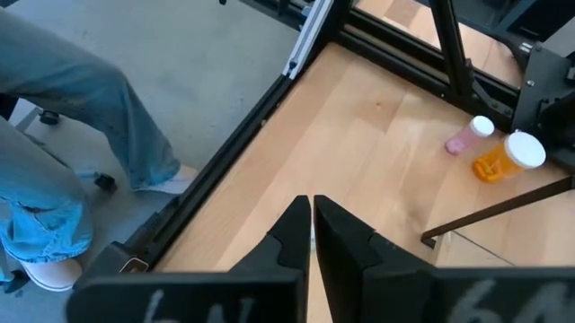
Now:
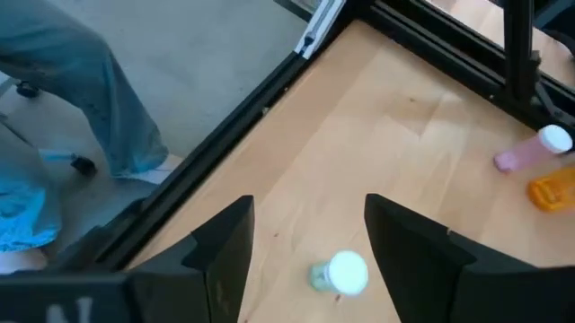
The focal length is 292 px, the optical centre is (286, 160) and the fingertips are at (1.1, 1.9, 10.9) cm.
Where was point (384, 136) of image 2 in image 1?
[357, 136]
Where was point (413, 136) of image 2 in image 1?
[380, 133]
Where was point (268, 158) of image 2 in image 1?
[267, 160]
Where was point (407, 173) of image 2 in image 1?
[375, 163]
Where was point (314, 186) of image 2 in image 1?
[303, 179]
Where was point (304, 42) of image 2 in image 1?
[289, 66]
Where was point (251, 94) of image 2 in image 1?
[251, 111]
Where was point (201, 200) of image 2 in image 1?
[219, 196]
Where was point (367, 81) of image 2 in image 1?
[341, 92]
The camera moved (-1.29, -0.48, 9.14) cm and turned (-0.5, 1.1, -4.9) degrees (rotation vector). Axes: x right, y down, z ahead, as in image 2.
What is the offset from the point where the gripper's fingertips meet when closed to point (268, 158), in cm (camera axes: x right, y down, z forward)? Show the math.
Same point in image 1: (267, 160)
Lens distortion: small
Corrected for the turn = (267, 160) rotated by (0.5, -1.1, 4.9) degrees = (262, 156)
Disparity in x = 262 - 268 = -6 px, too small to triangulate
Depth by eye ≈ 27.8 cm
Right of the camera = (x - centre x) * depth / focal length = (268 - 286) * 27.8 / 292 = -1.7 cm
Down from the camera = (y - centre y) * depth / focal length = (158 - 160) * 27.8 / 292 = -0.2 cm
Offset = (right, down, depth) - fingertips = (-1.7, -0.2, 27.8) - (1.1, 1.9, 10.9) = (-2.8, -2.1, 16.9) cm
Would closing now pinch that exact spot? no
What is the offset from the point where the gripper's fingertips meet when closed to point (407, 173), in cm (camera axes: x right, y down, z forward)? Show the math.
Same point in image 1: (375, 163)
Lens distortion: small
Corrected for the turn = (375, 163) rotated by (0.5, -1.1, 4.9) degrees = (368, 168)
Disparity in x = 368 - 407 = -39 px
Pixels from centre = 368 - 286 = 82 px
Depth = (focal length * move right - pixels from centre * move ahead) / disparity = (292 * (-1.29) - 82 * 9.14) / (-39) = (-376.68 - 749.48) / (-39) = -1126.16 / (-39) = 28.9 cm
Right of the camera = (x - centre x) * depth / focal length = (407 - 286) * 28.9 / 292 = 12.0 cm
Down from the camera = (y - centre y) * depth / focal length = (173 - 160) * 28.9 / 292 = 1.3 cm
Offset = (right, down, depth) - fingertips = (12.0, 1.3, 28.9) - (1.1, 1.9, 10.9) = (10.9, -0.6, 18.0) cm
Would closing now pinch that exact spot? no
